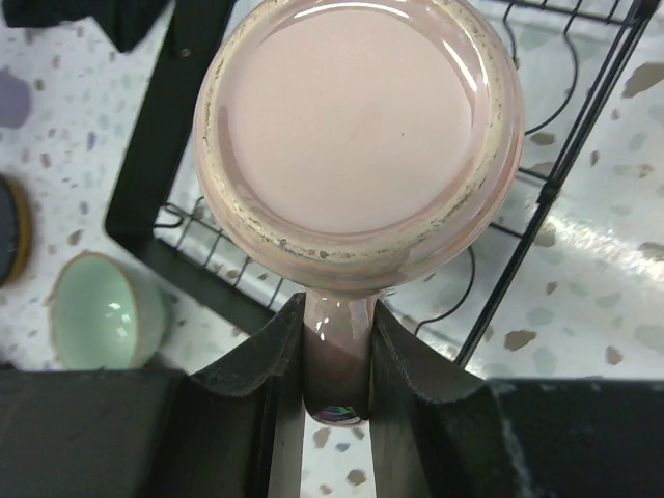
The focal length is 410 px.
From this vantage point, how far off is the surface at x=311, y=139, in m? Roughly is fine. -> 0.10 m.
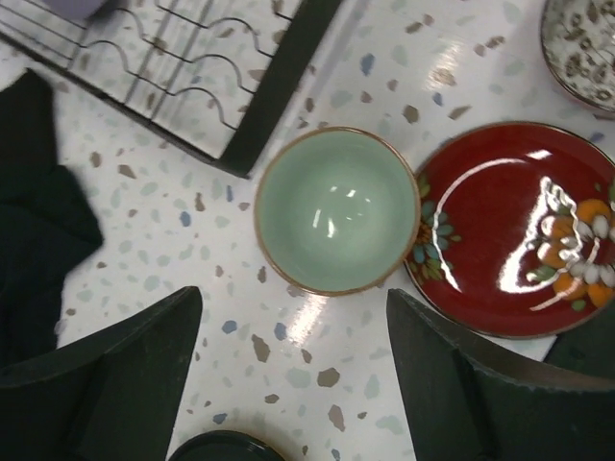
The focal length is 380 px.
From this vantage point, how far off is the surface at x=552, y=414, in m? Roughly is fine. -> 0.05 m.
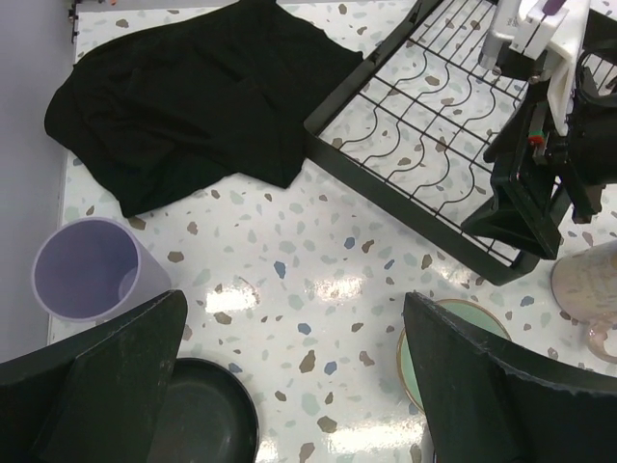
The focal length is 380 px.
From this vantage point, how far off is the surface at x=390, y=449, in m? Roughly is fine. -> 0.39 m.
